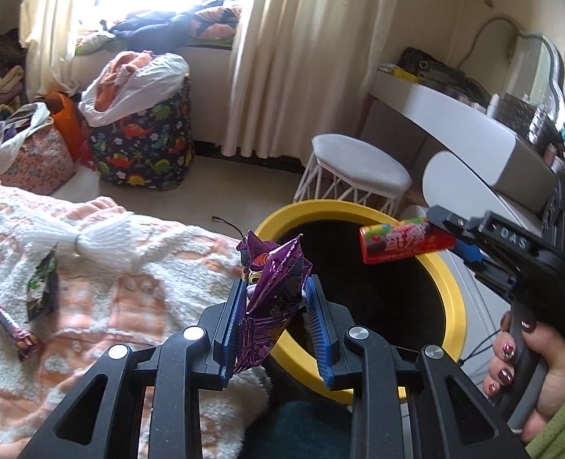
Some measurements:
Tell me whether the crumpled purple snack wrapper near (x=273, y=290) is closer to the camera than the white desk near (x=450, y=117). yes
How far does the crumpled purple snack wrapper near (x=273, y=290) sit from the white desk near (x=450, y=117) in cm? Answer in a sentence. The 3D distance between the white desk near (x=450, y=117) and the crumpled purple snack wrapper near (x=273, y=290) comes to 75.9 centimetres.
I need to know if the surface at (x=227, y=273) is closer than 50 centimetres to the camera. yes
Where along the depth axis is the yellow-rimmed trash bin near (x=452, y=306), counting from the camera in cm? Answer in a sentence. From the lens, the yellow-rimmed trash bin near (x=452, y=306) is about 25.3 centimetres away.
Estimate the distance between the camera and the dinosaur-print laundry basket near (x=146, y=146). (in cm) Answer in a sentence. In this image, the depth of the dinosaur-print laundry basket near (x=146, y=146) is roughly 89.9 centimetres.
Give the 3D distance separating the yellow-rimmed trash bin near (x=452, y=306) and the dinosaur-print laundry basket near (x=146, y=146). (in cm) Answer in a sentence. The real-world distance between the yellow-rimmed trash bin near (x=452, y=306) and the dinosaur-print laundry basket near (x=146, y=146) is approximately 109.8 centimetres.
